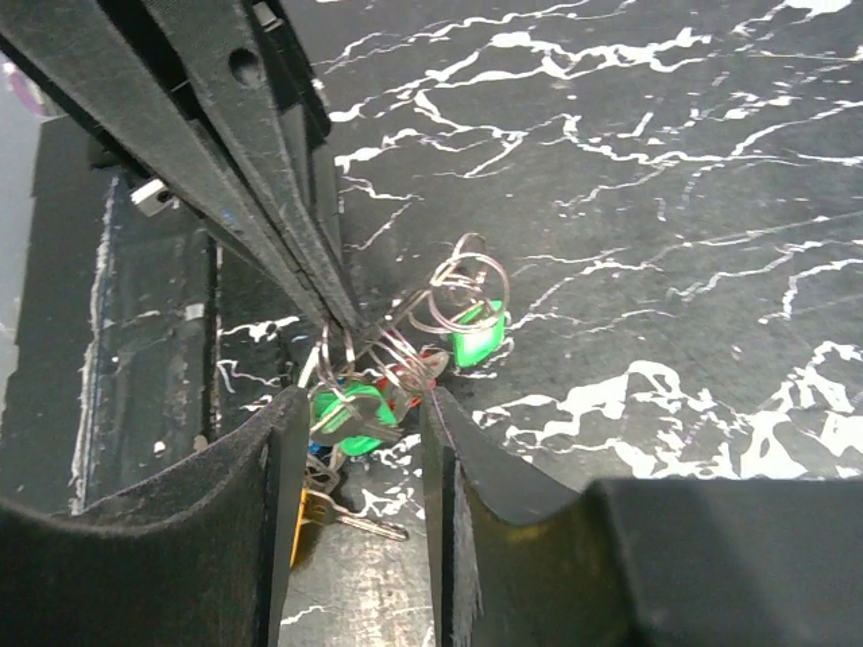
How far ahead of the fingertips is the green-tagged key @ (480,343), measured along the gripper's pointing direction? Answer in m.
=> 0.077m
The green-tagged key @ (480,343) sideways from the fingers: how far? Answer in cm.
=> 4.8cm to the right
